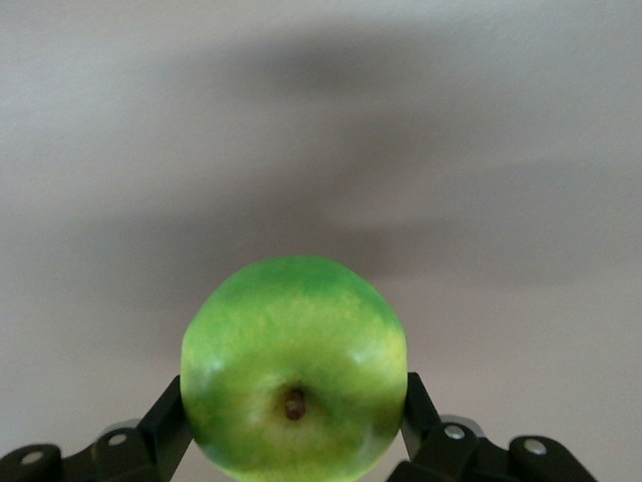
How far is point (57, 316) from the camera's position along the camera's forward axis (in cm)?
33.4

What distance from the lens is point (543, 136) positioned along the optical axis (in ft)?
0.671

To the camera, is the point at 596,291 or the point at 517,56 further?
the point at 596,291

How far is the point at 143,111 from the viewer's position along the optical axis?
23.5 cm

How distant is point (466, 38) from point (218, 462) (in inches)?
8.36

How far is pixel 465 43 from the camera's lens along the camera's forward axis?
7.54 inches

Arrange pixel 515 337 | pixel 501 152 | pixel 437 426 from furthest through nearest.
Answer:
pixel 515 337
pixel 501 152
pixel 437 426

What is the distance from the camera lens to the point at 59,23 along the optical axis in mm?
219

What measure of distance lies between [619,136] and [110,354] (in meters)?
0.405

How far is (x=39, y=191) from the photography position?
27.5cm

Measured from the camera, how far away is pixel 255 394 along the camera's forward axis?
0.116 m

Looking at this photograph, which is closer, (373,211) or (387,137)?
(387,137)

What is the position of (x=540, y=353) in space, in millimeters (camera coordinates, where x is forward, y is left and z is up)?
(270, -152, -78)

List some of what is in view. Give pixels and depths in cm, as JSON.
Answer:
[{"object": "apple", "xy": [295, 367], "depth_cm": 11.6}]

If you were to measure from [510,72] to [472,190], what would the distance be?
0.208 ft

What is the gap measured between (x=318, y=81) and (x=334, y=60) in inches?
0.54

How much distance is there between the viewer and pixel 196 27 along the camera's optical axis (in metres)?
0.208

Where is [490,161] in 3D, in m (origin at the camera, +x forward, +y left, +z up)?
(0.215, -0.093, 0.045)
